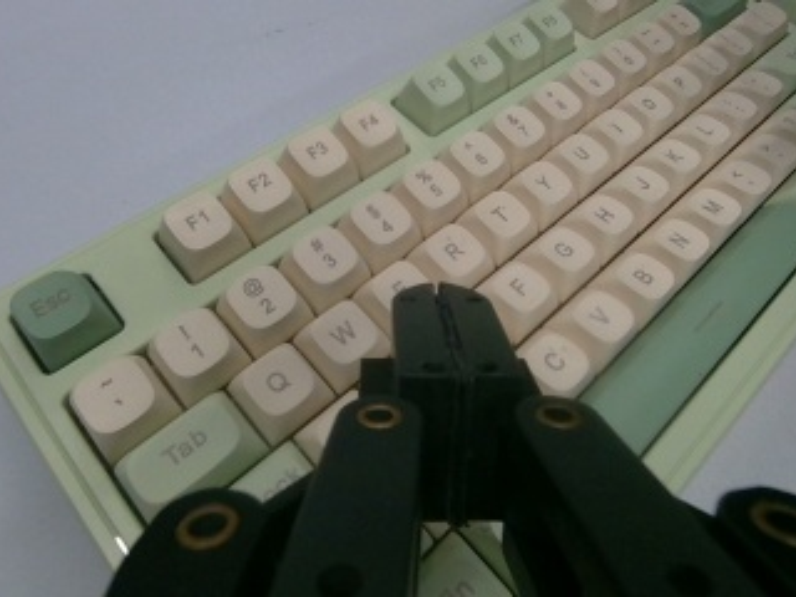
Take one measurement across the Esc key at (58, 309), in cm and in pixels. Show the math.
True size ~ 1.9 cm
Edge pixels: (39, 280), (85, 350)
Size in the image = sqrt((85 - 39)**2 + (350 - 280)**2) = 84 px
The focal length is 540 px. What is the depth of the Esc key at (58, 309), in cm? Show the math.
Depth = focal length * true size / size in the image = 540 * 1.9 / 84 = 12.2 cm
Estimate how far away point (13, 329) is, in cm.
12.6
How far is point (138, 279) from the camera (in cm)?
13.6
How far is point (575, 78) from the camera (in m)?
0.18
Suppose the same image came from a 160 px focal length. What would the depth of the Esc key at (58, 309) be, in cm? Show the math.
Depth = focal length * true size / size in the image = 160 * 1.9 / 84 = 3.6 cm
